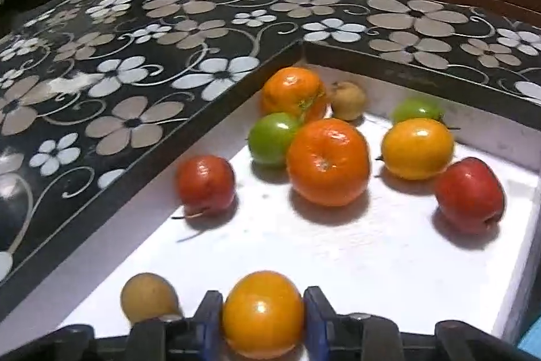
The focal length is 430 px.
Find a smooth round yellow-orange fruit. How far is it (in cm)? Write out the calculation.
Position in the image: (265, 308)
Edge pixels: (263, 271), (263, 358)
Span in pixels = 358 − 271 = 87 px
Actual span ≈ 2.9 cm
Depth = focal length × actual span / span in pixels = 430 × 2.9 / 87 = 14.3 cm
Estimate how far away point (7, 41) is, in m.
0.496
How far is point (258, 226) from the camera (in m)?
0.213
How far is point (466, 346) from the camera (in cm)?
7.5
